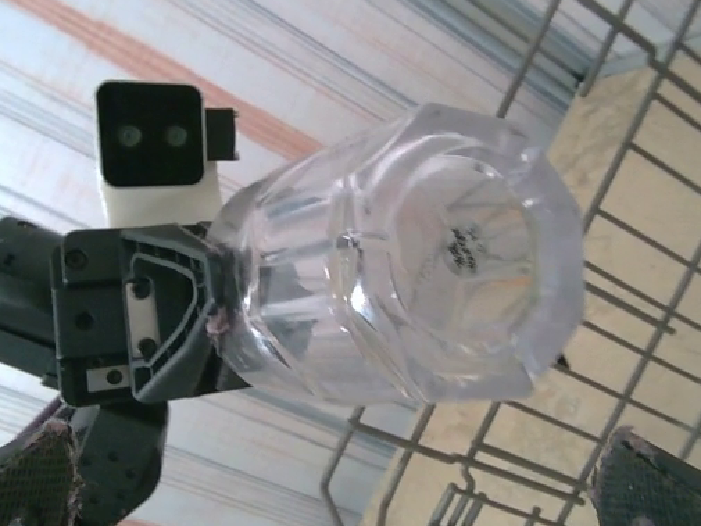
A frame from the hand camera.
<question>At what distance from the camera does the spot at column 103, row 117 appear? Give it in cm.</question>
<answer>Maybe 20.7 centimeters.</answer>
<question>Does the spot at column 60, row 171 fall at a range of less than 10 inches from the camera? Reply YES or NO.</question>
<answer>NO</answer>
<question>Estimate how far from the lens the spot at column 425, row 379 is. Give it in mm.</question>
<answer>Somewhere near 118 millimeters.</answer>
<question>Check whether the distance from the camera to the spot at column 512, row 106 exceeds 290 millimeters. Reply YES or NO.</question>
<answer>YES</answer>
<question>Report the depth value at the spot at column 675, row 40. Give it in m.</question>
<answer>Maybe 0.302 meters.</answer>
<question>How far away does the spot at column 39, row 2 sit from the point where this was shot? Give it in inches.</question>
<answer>About 22.1 inches from the camera.</answer>
